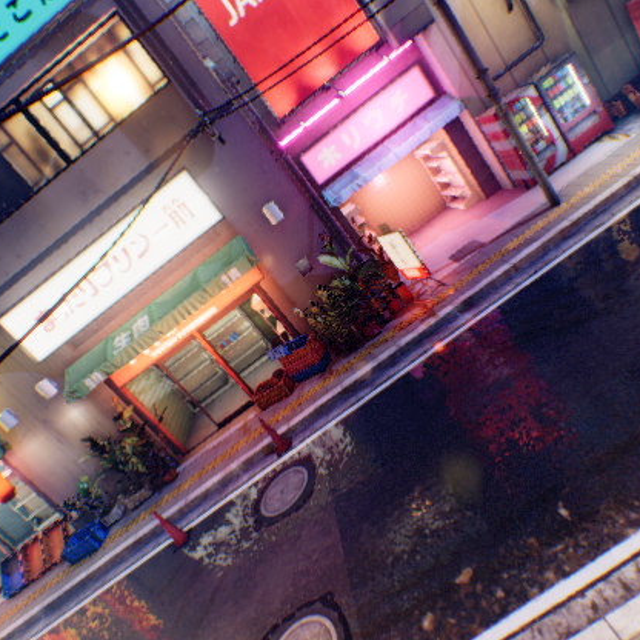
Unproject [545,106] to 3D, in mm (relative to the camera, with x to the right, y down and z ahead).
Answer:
(5313, -5053, 11628)

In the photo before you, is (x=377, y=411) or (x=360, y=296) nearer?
(x=377, y=411)

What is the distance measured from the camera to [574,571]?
463 centimetres

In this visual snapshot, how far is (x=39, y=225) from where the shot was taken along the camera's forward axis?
404 inches

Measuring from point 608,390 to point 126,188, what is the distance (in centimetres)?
938

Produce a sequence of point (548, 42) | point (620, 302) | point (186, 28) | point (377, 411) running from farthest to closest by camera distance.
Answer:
point (548, 42) > point (186, 28) > point (377, 411) > point (620, 302)

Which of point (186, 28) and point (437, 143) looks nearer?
point (186, 28)

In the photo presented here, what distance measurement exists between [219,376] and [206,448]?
340 cm

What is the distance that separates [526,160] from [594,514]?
7576 millimetres

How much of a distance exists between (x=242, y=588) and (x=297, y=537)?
3.55ft

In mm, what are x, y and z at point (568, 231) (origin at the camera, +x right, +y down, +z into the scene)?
(4799, -1729, 9602)

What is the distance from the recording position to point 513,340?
8054mm

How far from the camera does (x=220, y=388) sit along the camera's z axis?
14994 mm

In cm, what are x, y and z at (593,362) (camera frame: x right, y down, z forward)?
(358, 54, 657)

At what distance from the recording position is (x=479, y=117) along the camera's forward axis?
40.2ft

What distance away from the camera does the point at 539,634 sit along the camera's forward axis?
14.4 ft

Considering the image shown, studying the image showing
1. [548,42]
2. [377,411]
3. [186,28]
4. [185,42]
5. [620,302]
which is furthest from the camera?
[548,42]

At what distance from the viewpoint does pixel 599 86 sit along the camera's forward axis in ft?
41.0

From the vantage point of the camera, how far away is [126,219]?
34.6ft

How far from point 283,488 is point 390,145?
8.70 m

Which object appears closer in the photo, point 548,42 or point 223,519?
point 223,519

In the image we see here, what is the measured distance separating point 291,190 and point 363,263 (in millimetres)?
2592

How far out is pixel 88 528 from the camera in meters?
11.9
